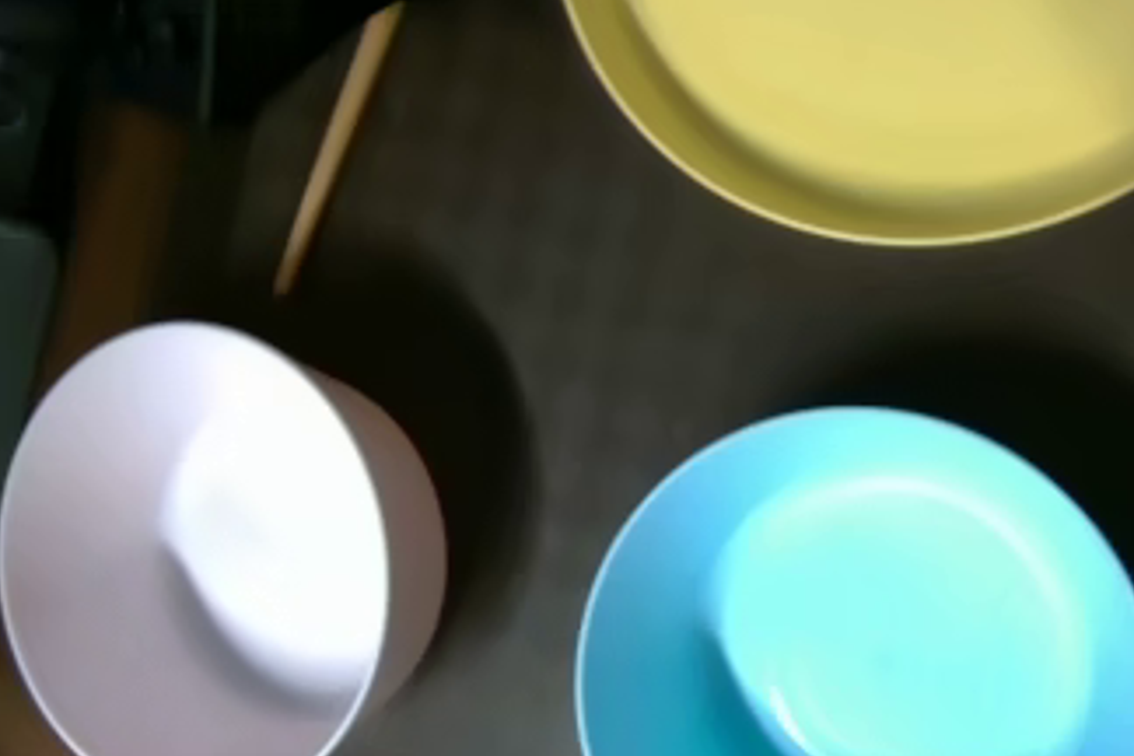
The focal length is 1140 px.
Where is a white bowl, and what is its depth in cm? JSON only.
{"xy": [225, 530], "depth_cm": 32.5}
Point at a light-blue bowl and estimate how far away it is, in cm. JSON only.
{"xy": [869, 670], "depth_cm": 26.7}
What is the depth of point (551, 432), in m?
0.297
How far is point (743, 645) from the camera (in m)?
0.272
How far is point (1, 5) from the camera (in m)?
0.198
